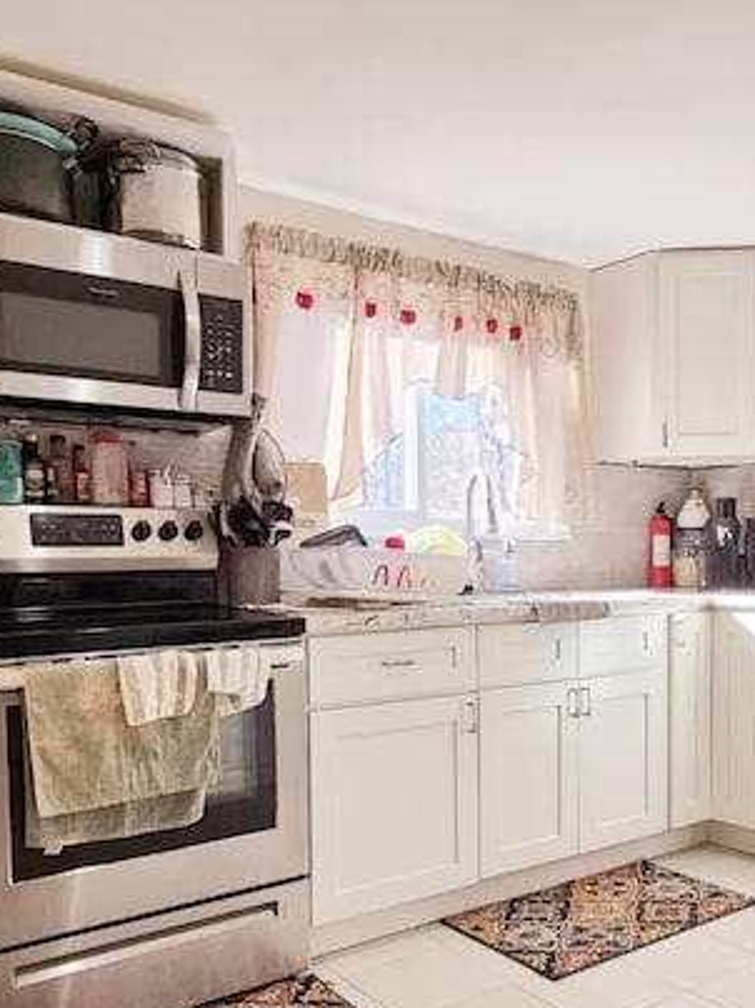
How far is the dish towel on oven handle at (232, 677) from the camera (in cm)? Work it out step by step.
Opposite edges: (232, 647), (232, 715)
Real span: about 15.8 cm
Span in the image = 715 - 647 = 68 px
Focal length: about 1010 px
Distance = focal length * real span / span in the image = 1010 * 15.8 / 68 = 234.7 cm
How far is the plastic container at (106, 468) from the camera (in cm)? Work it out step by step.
Opposite edges: (107, 429), (107, 506)
Real span: about 20.7 cm
Span in the image = 506 - 429 = 77 px
Distance = focal length * real span / span in the image = 1010 * 20.7 / 77 = 271.5 cm
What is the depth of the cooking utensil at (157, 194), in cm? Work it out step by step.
Opposite edges: (157, 142), (157, 243)
Real span: about 25.2 cm
Span in the image = 243 - 142 = 101 px
Distance = focal length * real span / span in the image = 1010 * 25.2 / 101 = 252.0 cm
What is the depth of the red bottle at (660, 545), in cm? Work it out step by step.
Opposite edges: (662, 500), (660, 589)
Real span: about 35.7 cm
Span in the image = sqrt((662 - 660)^2 + (589 - 500)^2) = 89 px
Distance = focal length * real span / span in the image = 1010 * 35.7 / 89 = 405.1 cm
